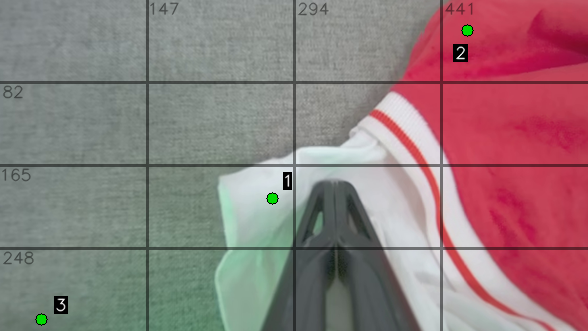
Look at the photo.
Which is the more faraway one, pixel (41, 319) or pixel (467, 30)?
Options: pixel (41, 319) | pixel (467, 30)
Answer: pixel (467, 30)
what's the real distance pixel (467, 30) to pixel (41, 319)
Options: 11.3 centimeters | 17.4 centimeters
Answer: 17.4 centimeters
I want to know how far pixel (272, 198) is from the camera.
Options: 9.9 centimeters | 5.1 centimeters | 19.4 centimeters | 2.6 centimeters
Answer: 9.9 centimeters
